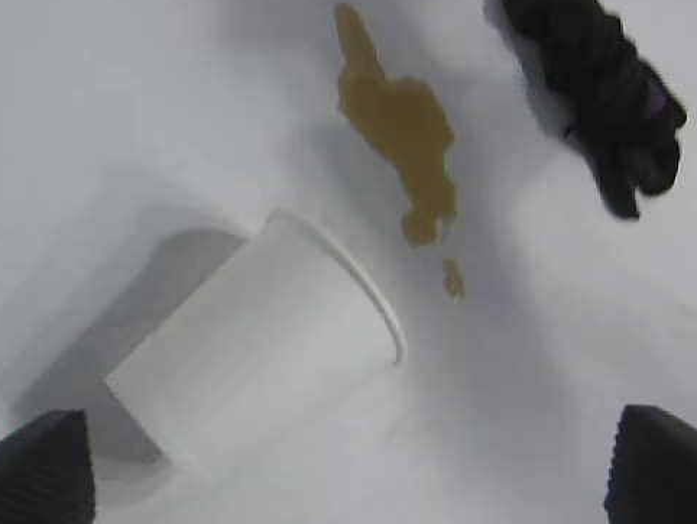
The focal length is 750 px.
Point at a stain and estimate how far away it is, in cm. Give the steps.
Position in the image: (399, 116)
Opposite edges: (339, 5), (449, 223)
Apparent size = √((449 - 339)² + (223 - 5)²) = 244 px
Real size ≈ 10.7 cm
Depth = focal length × real size / apparent size = 750 × 10.7 / 244 = 32.9 cm
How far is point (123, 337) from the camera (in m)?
0.266
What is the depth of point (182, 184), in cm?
28.3
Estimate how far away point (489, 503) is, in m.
0.337
